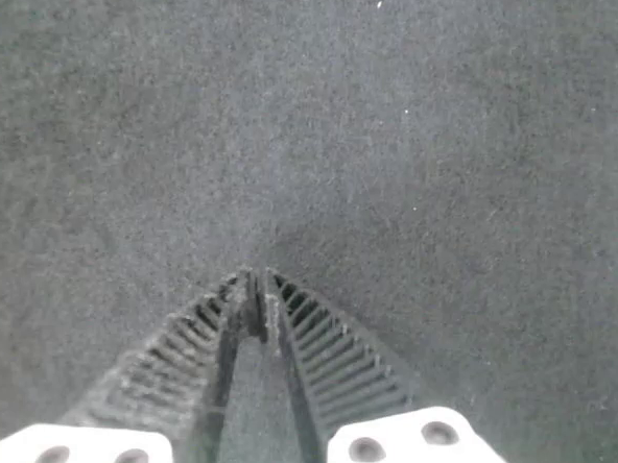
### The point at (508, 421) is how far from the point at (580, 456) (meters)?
0.025

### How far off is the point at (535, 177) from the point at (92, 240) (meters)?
0.126

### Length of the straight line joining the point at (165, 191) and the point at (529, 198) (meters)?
0.104

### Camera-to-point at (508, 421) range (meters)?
0.142

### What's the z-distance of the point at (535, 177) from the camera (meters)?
0.138

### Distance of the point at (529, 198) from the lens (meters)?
0.138

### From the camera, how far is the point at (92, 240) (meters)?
0.130

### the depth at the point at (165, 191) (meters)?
0.131

